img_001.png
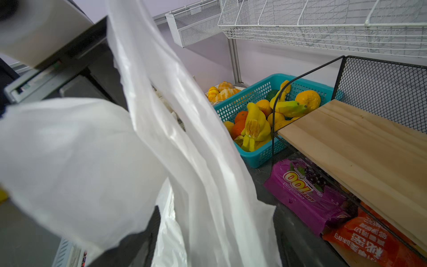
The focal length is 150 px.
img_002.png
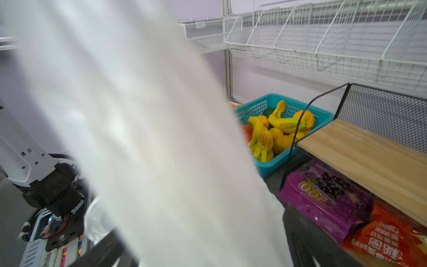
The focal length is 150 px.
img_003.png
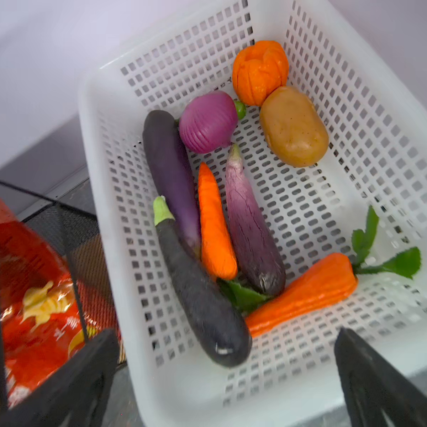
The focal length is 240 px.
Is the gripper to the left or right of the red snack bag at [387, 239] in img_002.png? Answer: Left.
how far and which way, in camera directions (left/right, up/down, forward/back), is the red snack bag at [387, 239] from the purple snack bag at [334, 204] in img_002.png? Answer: 4.5 centimeters to the right, 2.9 centimeters down, 5.7 centimeters back.
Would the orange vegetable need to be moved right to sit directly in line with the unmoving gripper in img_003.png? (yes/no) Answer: No.
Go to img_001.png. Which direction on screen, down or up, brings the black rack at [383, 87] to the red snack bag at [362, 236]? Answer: Down.
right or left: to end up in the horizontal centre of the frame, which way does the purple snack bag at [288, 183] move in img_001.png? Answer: Left.
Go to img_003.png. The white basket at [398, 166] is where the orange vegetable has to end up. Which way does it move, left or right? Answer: Right.
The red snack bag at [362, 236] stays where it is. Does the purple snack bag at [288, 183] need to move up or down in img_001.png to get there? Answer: Down.
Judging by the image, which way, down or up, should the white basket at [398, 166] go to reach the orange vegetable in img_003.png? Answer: Up.
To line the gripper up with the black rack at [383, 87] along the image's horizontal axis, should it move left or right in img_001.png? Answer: Right.
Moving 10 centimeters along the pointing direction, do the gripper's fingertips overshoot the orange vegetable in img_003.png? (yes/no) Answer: No.
